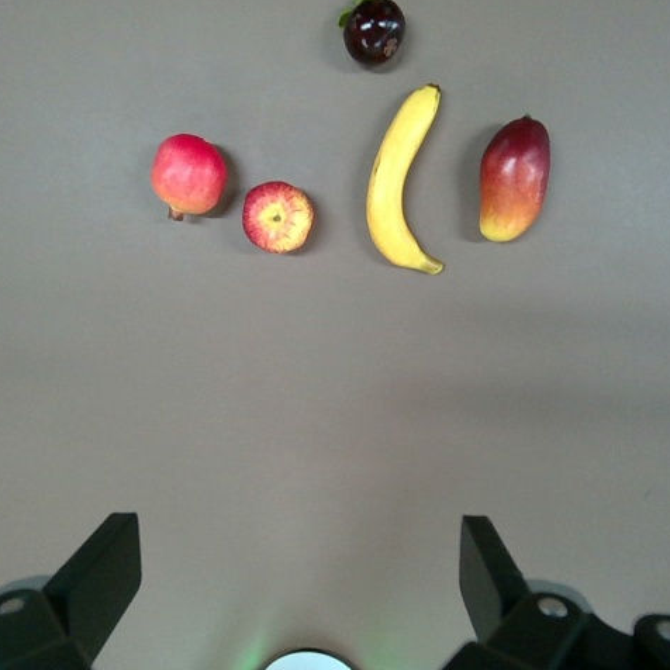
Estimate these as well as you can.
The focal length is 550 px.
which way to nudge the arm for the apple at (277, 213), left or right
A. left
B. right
A
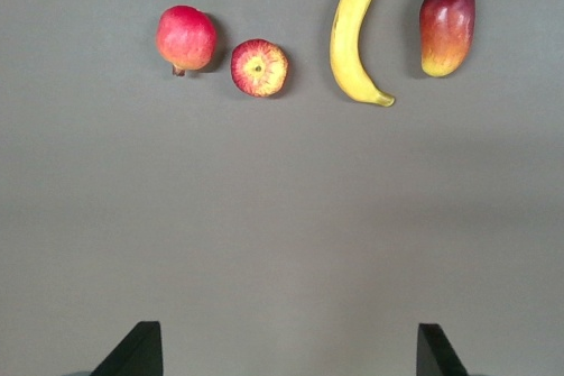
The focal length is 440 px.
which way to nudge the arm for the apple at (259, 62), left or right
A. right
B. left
B
